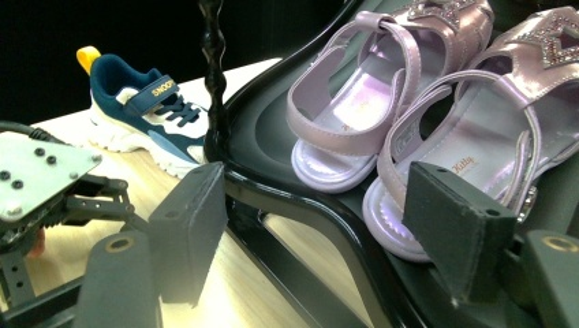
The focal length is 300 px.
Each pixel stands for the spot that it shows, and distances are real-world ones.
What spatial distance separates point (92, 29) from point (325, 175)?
1.26m

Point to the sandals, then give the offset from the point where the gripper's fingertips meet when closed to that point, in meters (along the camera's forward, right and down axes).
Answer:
[355, 116], offset (0.085, 0.035, -0.037)

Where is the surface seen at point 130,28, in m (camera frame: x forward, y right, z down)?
(1.152, -0.620, -0.529)

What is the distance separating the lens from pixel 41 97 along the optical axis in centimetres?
109.3

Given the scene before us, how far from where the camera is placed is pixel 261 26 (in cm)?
155.8

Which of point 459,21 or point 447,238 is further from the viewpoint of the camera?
point 459,21

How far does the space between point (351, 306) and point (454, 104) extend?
0.17 m

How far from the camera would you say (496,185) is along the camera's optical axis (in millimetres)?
155

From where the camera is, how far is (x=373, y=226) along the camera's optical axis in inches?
6.20

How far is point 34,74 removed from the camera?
1.04m

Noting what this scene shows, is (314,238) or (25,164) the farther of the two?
(314,238)

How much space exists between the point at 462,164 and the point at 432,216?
99 mm

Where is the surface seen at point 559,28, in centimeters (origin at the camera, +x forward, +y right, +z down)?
(16.0, 14.6, -7.3)

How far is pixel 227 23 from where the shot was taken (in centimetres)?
146.8

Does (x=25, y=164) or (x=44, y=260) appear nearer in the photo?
(x=25, y=164)

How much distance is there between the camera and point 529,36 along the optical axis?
16.1 cm

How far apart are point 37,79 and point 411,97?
1.35 m

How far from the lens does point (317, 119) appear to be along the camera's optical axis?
0.20 meters
